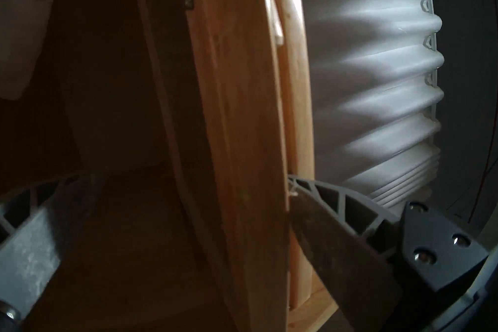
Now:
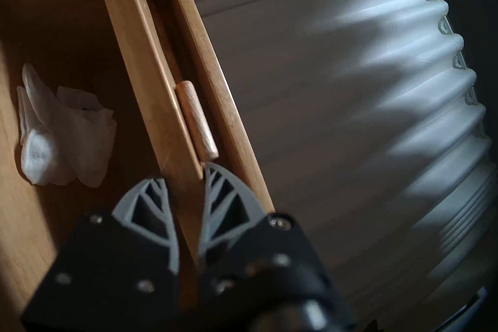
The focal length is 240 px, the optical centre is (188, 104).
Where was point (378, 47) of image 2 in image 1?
[361, 2]
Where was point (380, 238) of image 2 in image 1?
hidden
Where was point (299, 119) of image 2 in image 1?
hidden
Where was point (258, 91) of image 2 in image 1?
hidden
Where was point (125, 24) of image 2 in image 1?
moved
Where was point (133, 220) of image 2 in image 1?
on the gripper
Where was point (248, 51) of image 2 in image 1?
out of view
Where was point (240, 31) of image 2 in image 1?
out of view
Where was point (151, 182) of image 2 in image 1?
on the gripper
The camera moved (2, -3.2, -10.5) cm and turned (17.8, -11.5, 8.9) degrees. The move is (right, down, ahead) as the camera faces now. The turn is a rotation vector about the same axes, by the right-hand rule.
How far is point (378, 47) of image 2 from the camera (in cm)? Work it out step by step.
Match in image 1: (361, 2)
Lens distortion: too large to triangulate
Depth ≈ 108.6 cm
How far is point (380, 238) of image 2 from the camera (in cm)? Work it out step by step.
Match in image 1: hidden, so can't triangulate
Depth ≈ 93.3 cm
